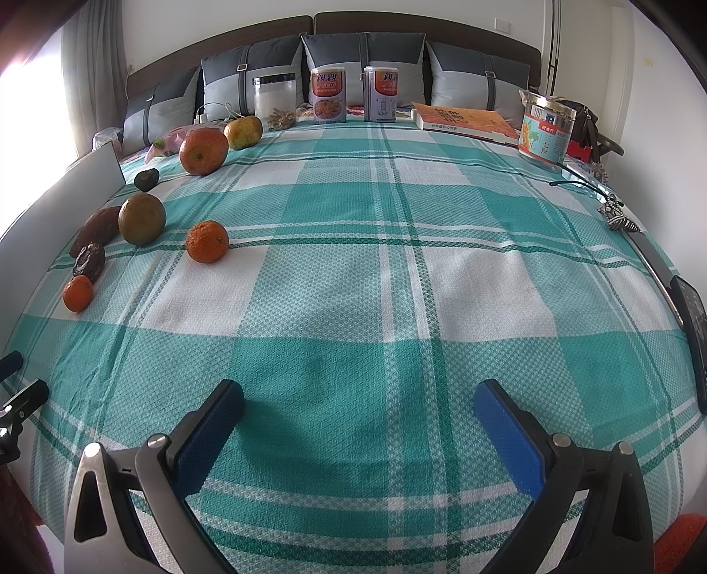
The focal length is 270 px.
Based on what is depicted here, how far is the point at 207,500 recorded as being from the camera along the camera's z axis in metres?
0.075

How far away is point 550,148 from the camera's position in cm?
30.2

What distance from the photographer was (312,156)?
0.976ft

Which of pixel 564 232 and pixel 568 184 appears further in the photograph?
pixel 568 184

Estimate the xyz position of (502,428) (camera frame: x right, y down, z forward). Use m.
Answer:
(0.051, 0.044, 0.078)

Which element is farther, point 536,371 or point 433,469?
point 536,371

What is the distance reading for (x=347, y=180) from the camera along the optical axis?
0.798 feet

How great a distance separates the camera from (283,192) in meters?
0.230

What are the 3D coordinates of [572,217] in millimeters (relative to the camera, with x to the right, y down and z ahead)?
(238, -96, 219)

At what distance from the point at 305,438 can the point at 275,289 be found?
85 mm

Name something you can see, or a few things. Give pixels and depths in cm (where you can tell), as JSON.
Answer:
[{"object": "round tin", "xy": [545, 130], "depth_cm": 28.7}, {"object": "clear jar", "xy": [274, 104]}, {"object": "orange book", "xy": [463, 119], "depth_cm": 40.9}, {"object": "yellow-green fruit", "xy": [243, 131], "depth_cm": 32.9}]

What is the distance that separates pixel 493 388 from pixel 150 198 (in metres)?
0.283

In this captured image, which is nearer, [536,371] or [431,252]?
[536,371]

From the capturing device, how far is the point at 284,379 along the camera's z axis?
114 millimetres

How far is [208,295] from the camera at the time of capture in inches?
5.81

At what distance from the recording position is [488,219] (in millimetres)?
201

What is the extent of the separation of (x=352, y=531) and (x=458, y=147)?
0.443 m
